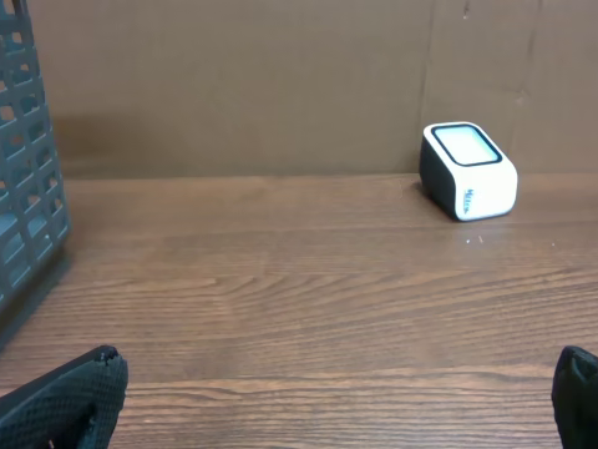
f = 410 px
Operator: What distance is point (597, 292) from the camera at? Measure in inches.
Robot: Approx. 14.2in
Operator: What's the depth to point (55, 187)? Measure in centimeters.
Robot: Approx. 38.9cm
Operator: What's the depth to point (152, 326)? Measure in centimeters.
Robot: Approx. 35.4cm
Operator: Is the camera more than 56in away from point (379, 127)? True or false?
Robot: False
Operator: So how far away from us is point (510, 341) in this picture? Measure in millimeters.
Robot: Approx. 315mm
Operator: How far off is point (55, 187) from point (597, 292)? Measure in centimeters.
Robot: Approx. 51.7cm
